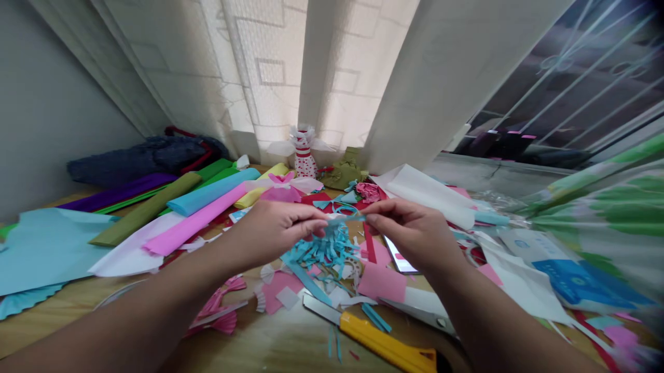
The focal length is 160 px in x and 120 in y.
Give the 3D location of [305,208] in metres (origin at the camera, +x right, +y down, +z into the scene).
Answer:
(-0.022, 0.032, 0.168)

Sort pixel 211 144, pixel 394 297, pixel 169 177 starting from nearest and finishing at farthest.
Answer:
pixel 394 297 < pixel 169 177 < pixel 211 144

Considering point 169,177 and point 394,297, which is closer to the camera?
point 394,297

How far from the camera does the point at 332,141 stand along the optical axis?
1.717ft

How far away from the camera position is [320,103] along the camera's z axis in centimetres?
41.0

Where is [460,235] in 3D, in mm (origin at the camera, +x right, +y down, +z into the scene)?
(349, 175, 423)

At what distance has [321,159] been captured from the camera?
0.604 metres

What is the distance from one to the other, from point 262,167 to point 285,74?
15.18 inches

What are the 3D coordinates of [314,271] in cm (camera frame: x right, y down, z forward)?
(-2.3, 21.2, 29.8)

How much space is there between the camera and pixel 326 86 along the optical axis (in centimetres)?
38.1

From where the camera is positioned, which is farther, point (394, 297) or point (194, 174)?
point (194, 174)

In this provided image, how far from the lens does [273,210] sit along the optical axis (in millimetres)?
147

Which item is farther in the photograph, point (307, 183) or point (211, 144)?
point (211, 144)

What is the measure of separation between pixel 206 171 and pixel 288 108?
0.363 metres

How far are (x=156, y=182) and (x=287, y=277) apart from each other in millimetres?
477

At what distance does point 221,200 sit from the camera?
0.387 meters

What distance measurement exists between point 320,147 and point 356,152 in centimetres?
11.7

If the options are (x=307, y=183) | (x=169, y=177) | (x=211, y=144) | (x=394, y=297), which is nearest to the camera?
(x=394, y=297)

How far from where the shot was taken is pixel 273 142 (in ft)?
1.654

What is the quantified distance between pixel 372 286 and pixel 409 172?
43.5 centimetres

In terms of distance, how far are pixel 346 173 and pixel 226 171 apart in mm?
384

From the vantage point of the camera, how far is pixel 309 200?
0.486 metres

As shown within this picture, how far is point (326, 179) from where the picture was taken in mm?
533
